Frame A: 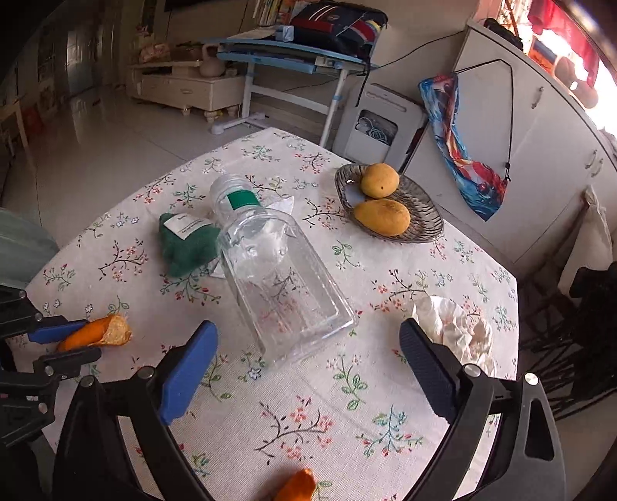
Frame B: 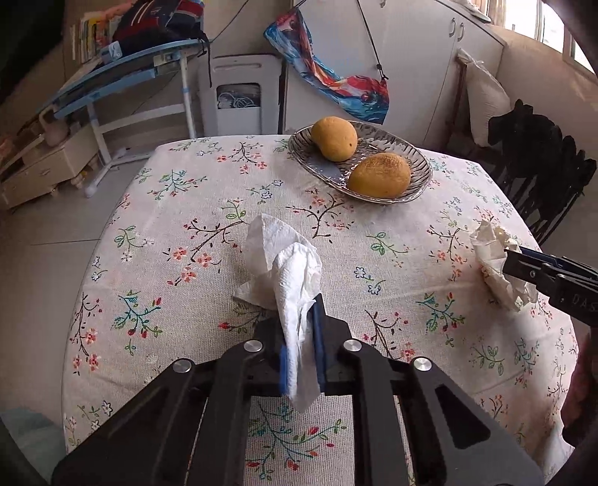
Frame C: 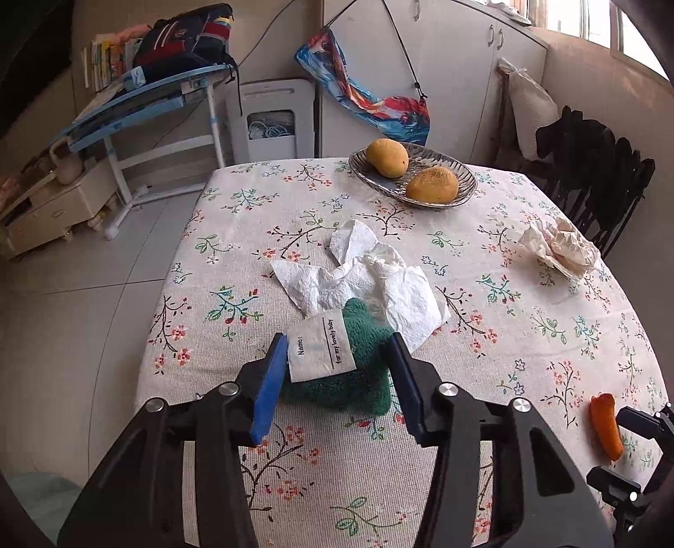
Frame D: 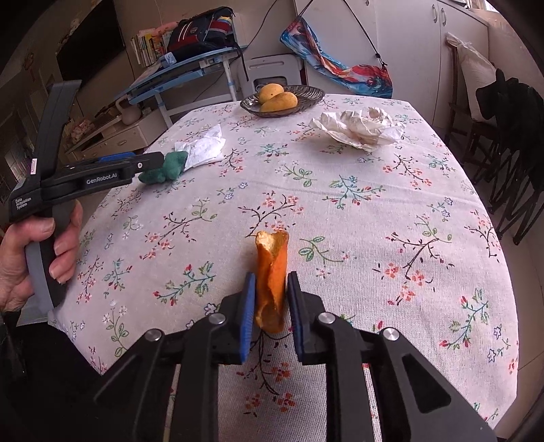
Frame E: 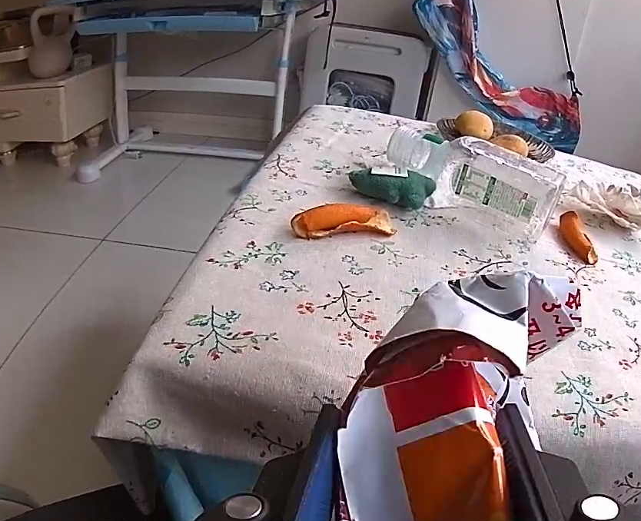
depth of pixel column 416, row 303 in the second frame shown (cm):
13.3
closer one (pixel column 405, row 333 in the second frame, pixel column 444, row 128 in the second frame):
pixel column 405, row 333 in the second frame
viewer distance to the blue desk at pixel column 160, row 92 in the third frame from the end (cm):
53.4
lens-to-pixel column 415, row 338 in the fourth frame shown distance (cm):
8.5
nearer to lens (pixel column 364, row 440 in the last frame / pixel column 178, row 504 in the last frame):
pixel column 364, row 440 in the last frame
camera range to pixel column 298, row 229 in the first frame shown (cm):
15.8
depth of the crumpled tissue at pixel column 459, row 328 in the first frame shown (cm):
16.2
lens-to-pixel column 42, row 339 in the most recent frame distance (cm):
81.7
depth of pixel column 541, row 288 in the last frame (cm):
13.1
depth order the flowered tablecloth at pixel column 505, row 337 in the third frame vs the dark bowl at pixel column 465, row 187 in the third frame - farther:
dark bowl
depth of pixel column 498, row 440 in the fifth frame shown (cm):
9.0
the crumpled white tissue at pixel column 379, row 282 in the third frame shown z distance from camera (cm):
16.0
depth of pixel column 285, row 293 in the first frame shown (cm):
13.2
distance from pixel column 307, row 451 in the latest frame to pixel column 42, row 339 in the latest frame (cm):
91.6
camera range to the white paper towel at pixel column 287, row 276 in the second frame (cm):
10.3
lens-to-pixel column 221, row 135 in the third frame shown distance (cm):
95.0
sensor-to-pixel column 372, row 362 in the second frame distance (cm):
6.6
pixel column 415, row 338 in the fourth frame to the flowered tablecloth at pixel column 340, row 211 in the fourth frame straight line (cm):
10.8
